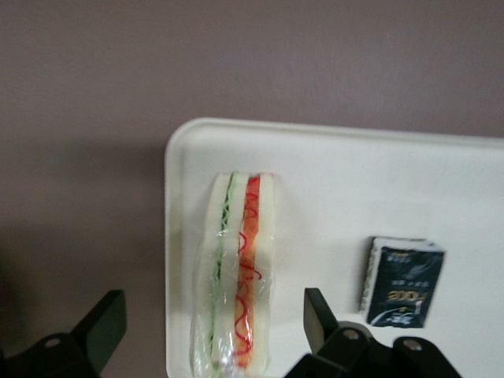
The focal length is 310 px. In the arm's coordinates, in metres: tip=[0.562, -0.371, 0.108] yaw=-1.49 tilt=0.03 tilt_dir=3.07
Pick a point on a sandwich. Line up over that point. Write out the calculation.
Sandwich: pixel (236, 272)
Going straight down, the gripper lands at: (236, 256)
Error right in the image ≈ 0.001 m
Error up in the image ≈ -0.008 m
Image right, in the arm's axes = (cos(yaw), sin(yaw)) = (cos(-1.49), sin(-1.49)) = (0.081, -0.997)
Image up, in the arm's axes = (-sin(yaw), cos(yaw)) = (0.997, 0.081)
Move = error right · image right + error up · image up = 0.001 · (0.081, -0.997) + (-0.008) · (0.997, 0.081) = (-0.008, -0.002) m
Goal = tip + move = (0.562, -0.371) + (-0.008, -0.002) = (0.554, -0.373) m
Length of the move = √((-0.008)² + (-0.002)²) = 0.008 m
Already lined up (within 0.02 m)? 0.008 < 0.02, so yes
